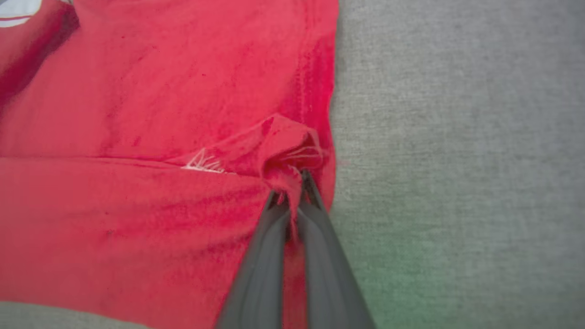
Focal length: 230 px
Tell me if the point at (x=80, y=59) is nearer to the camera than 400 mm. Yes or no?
yes
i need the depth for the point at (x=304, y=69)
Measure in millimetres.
116 mm
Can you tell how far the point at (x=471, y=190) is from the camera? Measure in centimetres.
9.4 cm
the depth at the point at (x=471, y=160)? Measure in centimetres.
9.6 cm
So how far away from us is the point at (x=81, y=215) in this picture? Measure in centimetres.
12.4 cm
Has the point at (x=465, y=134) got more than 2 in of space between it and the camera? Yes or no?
yes
